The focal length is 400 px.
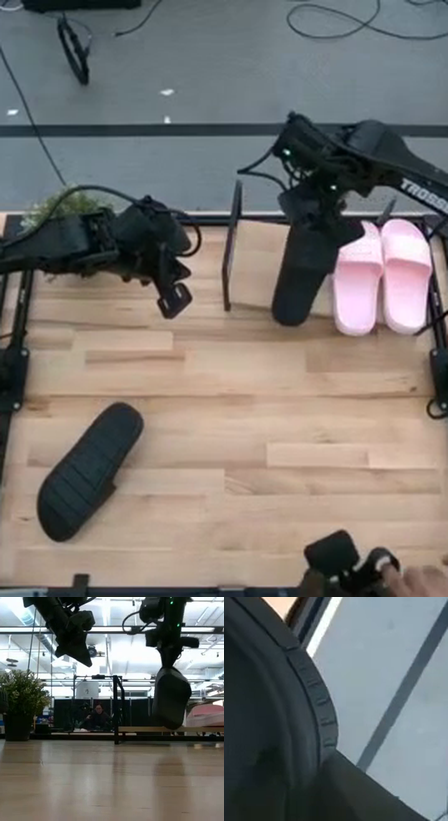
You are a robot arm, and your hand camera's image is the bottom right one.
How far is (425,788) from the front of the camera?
1.978 meters

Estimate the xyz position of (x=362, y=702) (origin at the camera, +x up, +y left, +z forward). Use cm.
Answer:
(2.7, -9.1, 155.5)

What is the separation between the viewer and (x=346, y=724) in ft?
5.134

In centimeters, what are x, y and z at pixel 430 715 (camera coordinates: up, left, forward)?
(-2.7, -38.0, 178.0)

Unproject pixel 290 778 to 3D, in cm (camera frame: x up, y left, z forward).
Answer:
(-1.6, 1.1, 9.1)

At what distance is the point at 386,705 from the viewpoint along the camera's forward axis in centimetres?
162.4

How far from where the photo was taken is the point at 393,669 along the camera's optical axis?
1.561m

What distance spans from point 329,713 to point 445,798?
2.103 metres

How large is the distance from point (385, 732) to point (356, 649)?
0.407 m

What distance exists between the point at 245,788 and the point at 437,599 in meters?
1.546

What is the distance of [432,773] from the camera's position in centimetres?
196.0

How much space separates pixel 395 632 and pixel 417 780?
758 mm

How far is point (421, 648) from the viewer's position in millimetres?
1584

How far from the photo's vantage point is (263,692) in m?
0.092

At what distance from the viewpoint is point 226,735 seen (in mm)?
96

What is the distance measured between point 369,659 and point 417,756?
23.00 inches

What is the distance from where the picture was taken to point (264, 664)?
9.1cm
